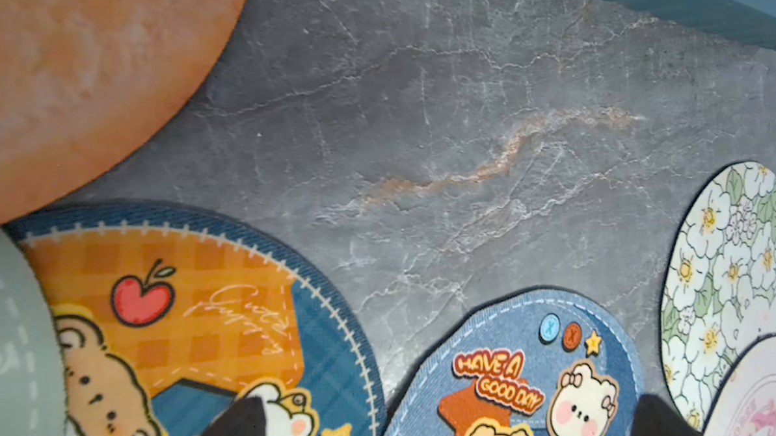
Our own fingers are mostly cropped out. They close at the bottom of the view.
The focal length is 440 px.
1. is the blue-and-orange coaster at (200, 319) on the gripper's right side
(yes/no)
no
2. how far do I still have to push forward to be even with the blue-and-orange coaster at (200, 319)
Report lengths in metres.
0.049 metres
